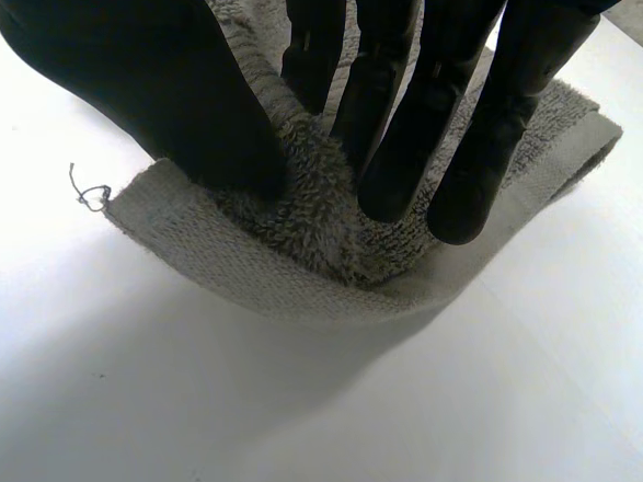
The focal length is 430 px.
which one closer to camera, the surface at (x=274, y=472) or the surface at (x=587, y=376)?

The surface at (x=274, y=472).

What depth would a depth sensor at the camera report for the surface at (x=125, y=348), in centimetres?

13.2 centimetres.

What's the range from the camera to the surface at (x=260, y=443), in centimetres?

13.1 centimetres.

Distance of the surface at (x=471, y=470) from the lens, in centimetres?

14.6 centimetres.

